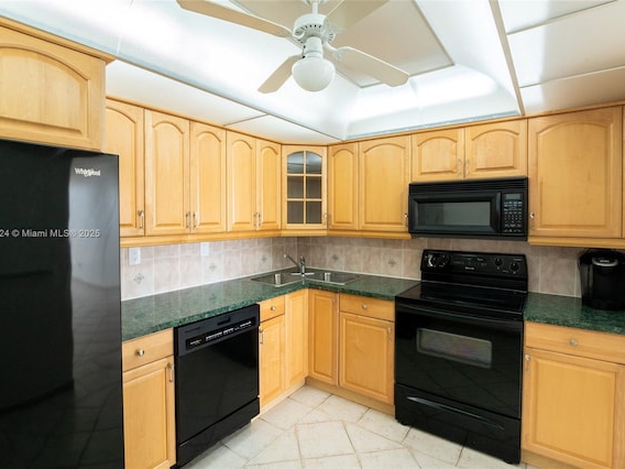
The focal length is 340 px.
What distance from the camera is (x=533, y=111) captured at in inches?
85.3

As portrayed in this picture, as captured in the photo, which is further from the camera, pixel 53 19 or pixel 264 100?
pixel 264 100

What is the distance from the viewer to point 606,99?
1957mm

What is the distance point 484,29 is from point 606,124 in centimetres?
107

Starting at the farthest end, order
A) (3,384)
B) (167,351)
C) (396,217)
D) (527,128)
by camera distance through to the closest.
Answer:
(396,217) → (527,128) → (167,351) → (3,384)

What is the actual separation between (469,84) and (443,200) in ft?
2.61

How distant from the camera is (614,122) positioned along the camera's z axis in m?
1.99

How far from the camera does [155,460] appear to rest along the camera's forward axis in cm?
179

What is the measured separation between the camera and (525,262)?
248cm

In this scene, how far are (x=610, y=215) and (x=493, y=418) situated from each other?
1.40m

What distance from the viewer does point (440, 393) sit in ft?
7.44

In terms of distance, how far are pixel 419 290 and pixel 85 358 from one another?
2105 mm

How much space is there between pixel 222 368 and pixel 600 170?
258 cm

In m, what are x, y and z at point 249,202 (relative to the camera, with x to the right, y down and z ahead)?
(-0.51, -0.26, 2.75)

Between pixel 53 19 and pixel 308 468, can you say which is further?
pixel 308 468

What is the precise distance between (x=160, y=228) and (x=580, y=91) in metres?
2.52

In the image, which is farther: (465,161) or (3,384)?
(465,161)

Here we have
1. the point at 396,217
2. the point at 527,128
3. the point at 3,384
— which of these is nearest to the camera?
the point at 3,384

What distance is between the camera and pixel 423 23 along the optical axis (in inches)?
67.3

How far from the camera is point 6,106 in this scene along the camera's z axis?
3.83 ft

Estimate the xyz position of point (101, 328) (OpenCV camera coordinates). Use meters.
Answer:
(-0.83, 0.37, 1.34)

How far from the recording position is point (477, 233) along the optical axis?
7.76 ft

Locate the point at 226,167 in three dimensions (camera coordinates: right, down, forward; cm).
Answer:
(-65, -50, 255)
